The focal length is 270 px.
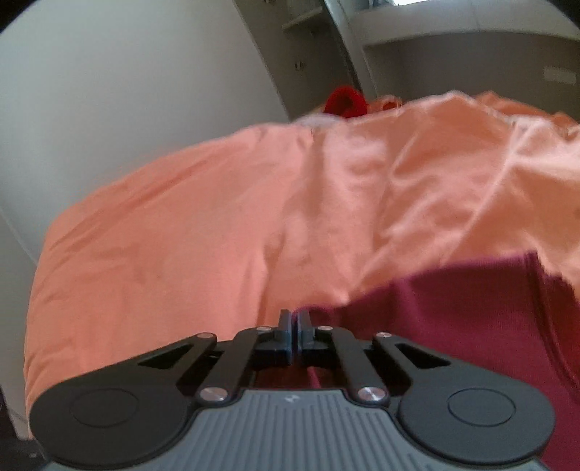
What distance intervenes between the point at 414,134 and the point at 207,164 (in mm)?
405

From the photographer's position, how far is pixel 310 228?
28.1 cm

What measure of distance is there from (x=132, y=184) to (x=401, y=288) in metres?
0.542

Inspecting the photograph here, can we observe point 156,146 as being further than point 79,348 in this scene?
Yes

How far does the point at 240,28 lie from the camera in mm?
1244

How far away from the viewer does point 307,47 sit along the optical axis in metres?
1.560

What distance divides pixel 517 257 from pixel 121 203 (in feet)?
1.899

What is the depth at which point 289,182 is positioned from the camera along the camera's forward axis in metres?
0.411

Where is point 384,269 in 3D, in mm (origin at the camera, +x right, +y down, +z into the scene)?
(70, 11, 199)

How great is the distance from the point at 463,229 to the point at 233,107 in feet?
5.210

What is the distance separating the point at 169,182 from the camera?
0.484 meters

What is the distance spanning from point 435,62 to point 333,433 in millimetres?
2105

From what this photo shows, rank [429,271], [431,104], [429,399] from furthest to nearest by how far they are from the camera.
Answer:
[431,104]
[429,271]
[429,399]

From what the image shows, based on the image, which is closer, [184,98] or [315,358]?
[315,358]

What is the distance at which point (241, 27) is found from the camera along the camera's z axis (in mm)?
1241

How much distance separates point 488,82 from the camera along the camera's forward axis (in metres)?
1.158

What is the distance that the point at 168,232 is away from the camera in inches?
15.16

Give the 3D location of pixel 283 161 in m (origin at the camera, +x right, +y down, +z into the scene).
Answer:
(-0.019, -0.171, 0.474)

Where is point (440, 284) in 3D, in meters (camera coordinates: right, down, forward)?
(0.093, 0.019, 0.154)

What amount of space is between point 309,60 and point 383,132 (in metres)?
1.766

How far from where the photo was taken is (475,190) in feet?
0.639

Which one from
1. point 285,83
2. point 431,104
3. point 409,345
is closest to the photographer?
point 409,345

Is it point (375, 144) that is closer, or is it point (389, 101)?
point (375, 144)
